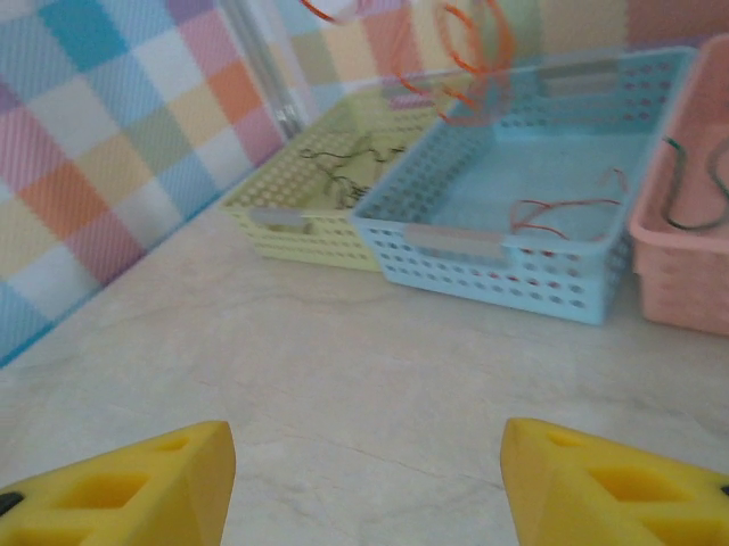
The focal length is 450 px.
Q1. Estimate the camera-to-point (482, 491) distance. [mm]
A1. 262 mm

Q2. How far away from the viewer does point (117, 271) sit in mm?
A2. 733 mm

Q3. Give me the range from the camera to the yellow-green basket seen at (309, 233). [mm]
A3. 458 mm

